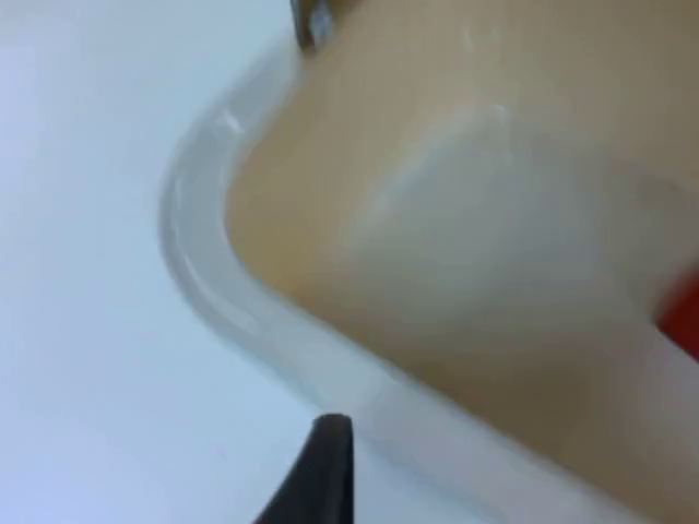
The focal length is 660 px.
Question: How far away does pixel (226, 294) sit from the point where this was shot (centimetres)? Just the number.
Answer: 34.9

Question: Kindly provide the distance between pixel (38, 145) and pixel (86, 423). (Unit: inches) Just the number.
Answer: 7.6

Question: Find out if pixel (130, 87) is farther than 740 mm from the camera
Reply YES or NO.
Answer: NO

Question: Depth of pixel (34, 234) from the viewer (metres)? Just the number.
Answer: 0.395

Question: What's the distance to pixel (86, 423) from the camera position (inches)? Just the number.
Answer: 13.3

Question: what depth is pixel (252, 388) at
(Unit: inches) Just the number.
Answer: 13.4

